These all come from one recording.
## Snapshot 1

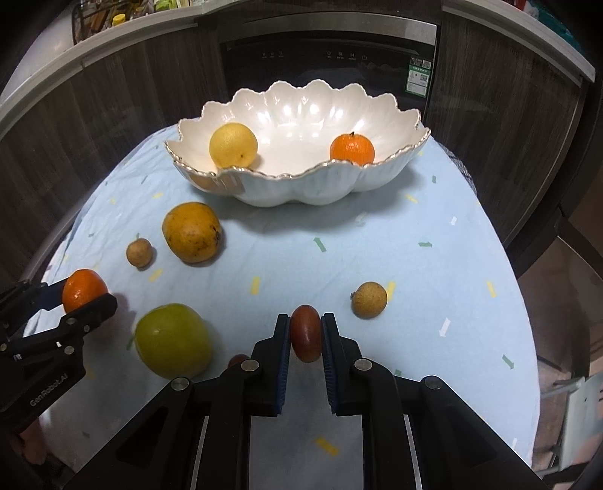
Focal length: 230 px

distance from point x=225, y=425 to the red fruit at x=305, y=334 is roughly 6.7 centimetres
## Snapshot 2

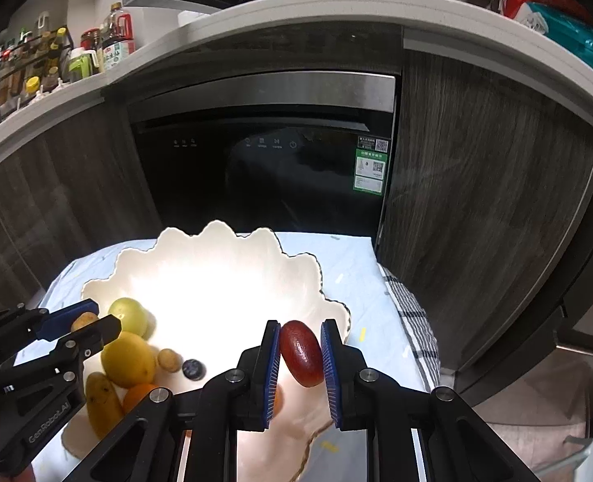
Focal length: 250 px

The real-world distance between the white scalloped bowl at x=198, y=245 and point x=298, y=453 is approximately 23.3 centimetres.
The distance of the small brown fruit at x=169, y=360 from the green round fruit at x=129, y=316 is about 6.2 centimetres.
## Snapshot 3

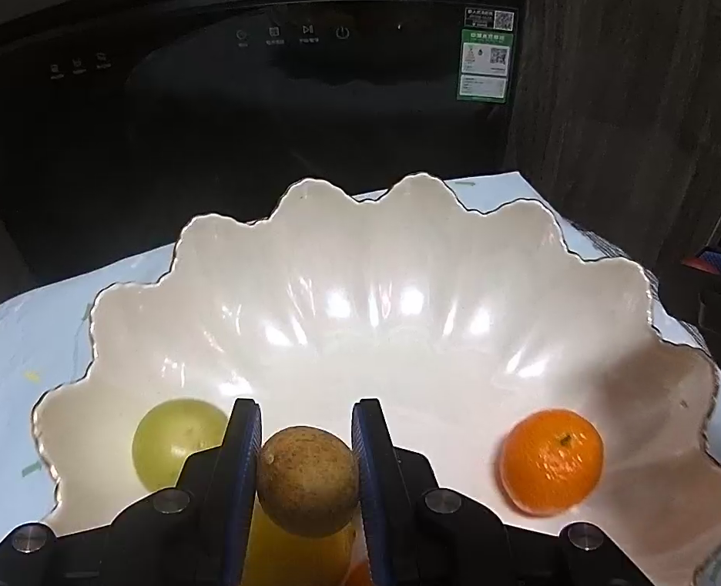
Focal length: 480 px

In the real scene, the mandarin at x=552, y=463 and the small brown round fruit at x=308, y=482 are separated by 12.2 centimetres, point to point.
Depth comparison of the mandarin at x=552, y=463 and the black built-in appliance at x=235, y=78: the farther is the black built-in appliance.
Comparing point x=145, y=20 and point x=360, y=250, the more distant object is point x=145, y=20.
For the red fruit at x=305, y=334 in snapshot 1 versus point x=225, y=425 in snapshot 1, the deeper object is the red fruit at x=305, y=334 in snapshot 1.
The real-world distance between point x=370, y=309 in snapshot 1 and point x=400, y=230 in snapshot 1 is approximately 8.8 centimetres.
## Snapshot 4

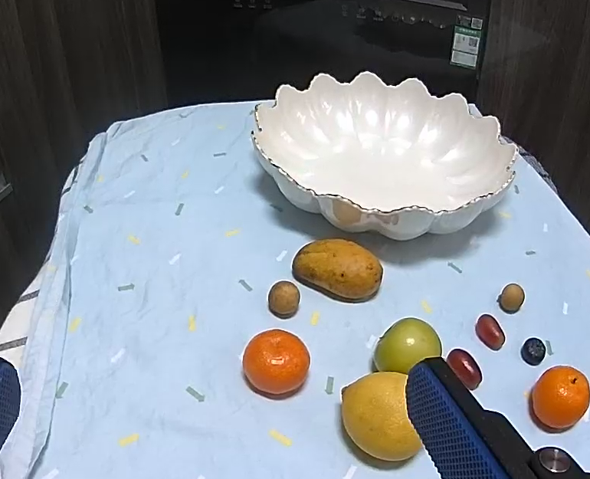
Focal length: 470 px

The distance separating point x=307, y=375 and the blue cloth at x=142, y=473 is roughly 13.4 centimetres.
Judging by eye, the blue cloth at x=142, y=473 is 26.4 centimetres from the camera.
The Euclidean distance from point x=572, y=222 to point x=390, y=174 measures 22.3 centimetres.
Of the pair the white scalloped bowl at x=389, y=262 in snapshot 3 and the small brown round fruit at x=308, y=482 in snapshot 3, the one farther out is the white scalloped bowl.
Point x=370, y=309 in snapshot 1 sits 13.9 centimetres from the camera.
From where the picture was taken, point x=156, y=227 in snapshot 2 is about 68.6 centimetres away.
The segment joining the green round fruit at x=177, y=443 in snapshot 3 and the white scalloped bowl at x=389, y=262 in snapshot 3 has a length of 14.5 centimetres.
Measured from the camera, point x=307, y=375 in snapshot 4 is 33.2 centimetres away.
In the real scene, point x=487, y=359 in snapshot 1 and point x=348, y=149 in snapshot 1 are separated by 22.2 centimetres, point to point.
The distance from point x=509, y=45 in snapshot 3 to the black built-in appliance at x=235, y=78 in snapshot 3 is 23.5 centimetres.
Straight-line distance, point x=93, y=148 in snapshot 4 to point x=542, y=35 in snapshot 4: 68.0 centimetres.
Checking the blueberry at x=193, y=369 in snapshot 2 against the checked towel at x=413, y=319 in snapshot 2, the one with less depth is the blueberry.
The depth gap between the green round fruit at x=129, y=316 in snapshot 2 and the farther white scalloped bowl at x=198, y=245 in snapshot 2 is 6.9 centimetres.
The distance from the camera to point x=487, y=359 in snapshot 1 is 11.8 centimetres.
